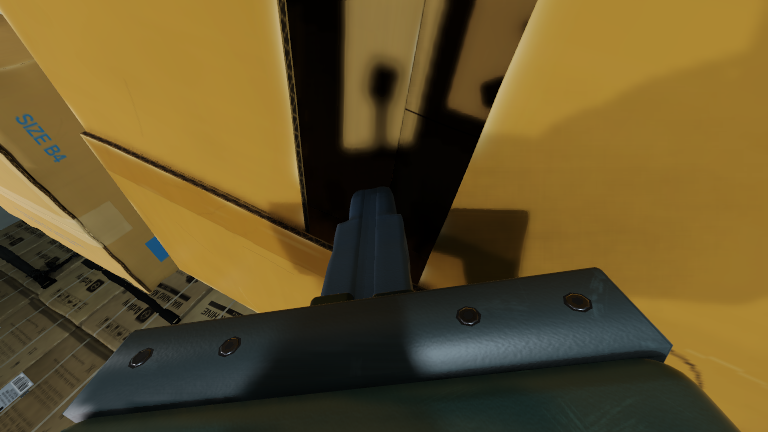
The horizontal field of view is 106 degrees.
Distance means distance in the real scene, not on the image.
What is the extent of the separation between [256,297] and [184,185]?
0.419 feet

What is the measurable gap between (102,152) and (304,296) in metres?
0.169

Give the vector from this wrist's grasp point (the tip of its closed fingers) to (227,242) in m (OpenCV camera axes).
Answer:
(-0.107, 0.025, 0.055)

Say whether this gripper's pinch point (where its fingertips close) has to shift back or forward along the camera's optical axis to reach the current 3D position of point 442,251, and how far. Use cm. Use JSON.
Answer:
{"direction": "back", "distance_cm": 2.8}

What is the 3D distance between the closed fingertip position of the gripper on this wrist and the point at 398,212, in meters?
0.188

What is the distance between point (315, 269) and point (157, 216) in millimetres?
158

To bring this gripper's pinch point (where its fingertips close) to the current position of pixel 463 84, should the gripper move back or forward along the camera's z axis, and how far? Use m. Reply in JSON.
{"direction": "forward", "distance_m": 0.062}

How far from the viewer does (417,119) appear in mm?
251

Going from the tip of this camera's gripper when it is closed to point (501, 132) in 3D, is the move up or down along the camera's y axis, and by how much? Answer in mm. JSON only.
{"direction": "up", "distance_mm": 17}

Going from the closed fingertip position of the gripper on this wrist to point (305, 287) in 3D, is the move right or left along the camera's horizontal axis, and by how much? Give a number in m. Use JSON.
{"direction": "left", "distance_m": 0.049}

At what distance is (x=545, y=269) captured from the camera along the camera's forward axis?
106 mm

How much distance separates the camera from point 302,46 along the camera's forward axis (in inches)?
9.75

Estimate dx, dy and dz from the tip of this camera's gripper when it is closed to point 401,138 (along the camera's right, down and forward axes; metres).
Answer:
(0.021, -0.066, 0.118)

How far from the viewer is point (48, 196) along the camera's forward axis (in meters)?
0.365

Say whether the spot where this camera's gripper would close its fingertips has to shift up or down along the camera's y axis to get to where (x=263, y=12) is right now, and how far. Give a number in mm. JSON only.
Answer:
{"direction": "up", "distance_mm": 56}

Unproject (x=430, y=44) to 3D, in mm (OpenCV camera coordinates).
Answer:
(33, -122, 208)

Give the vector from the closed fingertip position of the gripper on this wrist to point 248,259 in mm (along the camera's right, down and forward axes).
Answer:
(-94, 37, 59)

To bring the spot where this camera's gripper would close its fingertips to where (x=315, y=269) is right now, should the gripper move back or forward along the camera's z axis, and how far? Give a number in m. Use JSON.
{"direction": "forward", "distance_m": 0.023}

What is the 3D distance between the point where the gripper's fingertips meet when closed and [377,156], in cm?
14.8

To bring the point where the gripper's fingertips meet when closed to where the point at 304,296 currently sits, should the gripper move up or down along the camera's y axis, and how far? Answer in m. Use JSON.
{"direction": "down", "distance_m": 0.064}
